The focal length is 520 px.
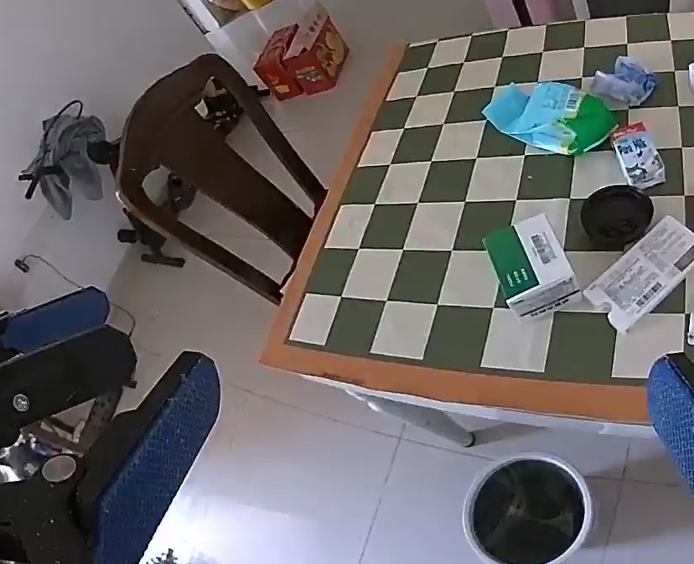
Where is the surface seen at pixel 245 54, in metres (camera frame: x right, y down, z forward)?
(-0.737, -1.506, 3.242)

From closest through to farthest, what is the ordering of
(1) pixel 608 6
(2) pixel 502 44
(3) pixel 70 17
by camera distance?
(2) pixel 502 44
(1) pixel 608 6
(3) pixel 70 17

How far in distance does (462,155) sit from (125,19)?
233.3 centimetres

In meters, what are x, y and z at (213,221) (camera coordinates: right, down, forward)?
(-0.635, -0.269, 2.381)

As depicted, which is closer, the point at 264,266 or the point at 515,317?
the point at 515,317

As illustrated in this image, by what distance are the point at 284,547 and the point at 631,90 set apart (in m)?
1.453

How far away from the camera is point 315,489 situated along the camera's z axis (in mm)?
1442

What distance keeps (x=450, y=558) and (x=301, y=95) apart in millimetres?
2215

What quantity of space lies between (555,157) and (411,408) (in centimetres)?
55.6

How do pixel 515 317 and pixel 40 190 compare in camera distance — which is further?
pixel 40 190

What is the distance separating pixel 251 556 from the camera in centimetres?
143.6

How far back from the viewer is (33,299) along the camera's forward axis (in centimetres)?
213.4

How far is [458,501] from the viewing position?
47.95 inches

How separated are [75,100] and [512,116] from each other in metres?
2.234

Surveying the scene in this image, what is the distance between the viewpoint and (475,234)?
2.210 feet

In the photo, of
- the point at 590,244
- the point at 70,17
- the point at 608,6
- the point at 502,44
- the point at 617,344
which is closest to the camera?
the point at 617,344

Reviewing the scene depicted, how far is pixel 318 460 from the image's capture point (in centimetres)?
148.8

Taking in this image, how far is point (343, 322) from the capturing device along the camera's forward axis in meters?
0.718

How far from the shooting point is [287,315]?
2.561 feet

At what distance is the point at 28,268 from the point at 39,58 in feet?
3.172

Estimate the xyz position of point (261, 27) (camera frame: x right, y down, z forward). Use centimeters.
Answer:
(-66.8, -179.4, 338.0)

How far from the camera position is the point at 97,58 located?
2.208 m
